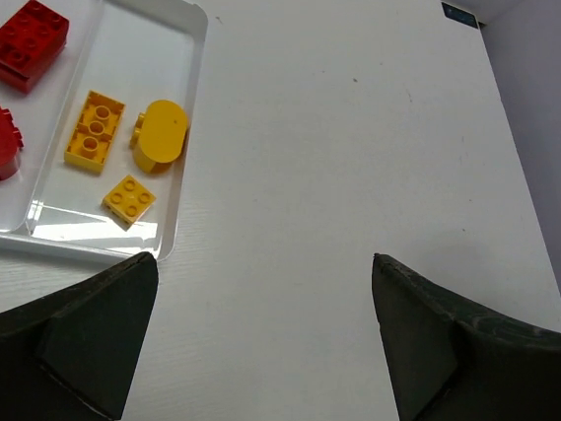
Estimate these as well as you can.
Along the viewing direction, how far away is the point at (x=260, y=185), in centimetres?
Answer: 42.9
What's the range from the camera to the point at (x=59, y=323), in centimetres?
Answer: 8.4
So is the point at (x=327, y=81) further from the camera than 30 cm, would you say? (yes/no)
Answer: Yes.
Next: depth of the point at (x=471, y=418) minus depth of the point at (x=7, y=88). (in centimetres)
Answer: -25.1
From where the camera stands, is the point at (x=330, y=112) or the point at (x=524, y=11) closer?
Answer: point at (x=330, y=112)
